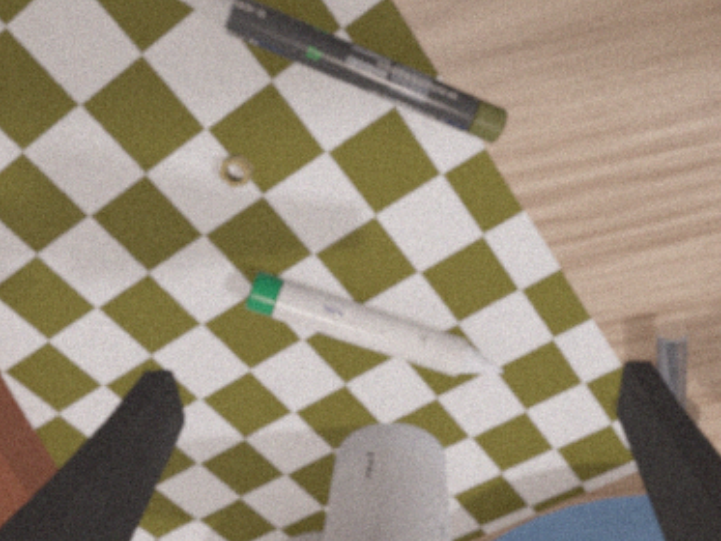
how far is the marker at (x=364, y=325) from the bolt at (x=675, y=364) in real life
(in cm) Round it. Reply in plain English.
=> The estimated distance from the marker at (x=364, y=325) to the bolt at (x=675, y=364) is 12 centimetres.
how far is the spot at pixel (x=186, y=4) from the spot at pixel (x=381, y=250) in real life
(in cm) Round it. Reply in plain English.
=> The estimated distance from the spot at pixel (x=186, y=4) to the spot at pixel (x=381, y=250) is 10 centimetres.
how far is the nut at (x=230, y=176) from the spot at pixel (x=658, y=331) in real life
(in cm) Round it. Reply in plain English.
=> The estimated distance from the nut at (x=230, y=176) to the spot at pixel (x=658, y=331) is 17 centimetres.
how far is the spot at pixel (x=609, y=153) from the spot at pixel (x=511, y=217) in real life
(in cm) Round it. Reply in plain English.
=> The estimated distance from the spot at pixel (x=609, y=153) to the spot at pixel (x=511, y=217) is 4 centimetres.
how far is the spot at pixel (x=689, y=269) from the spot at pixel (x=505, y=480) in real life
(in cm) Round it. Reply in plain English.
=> The estimated distance from the spot at pixel (x=689, y=269) to the spot at pixel (x=505, y=480) is 13 centimetres.
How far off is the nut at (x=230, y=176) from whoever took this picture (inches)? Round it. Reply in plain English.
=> The nut at (x=230, y=176) lies at roughly 8 inches from the camera.
